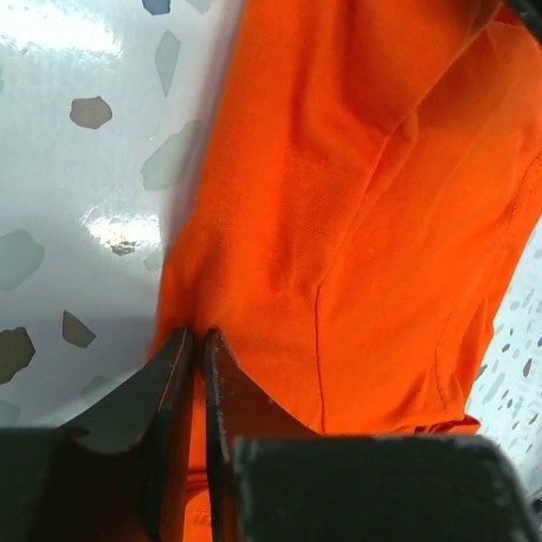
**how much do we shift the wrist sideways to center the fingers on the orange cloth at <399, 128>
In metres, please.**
0.068 metres right

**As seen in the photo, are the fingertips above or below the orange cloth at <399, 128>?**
below

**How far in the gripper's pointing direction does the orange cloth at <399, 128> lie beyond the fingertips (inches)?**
2.2 inches

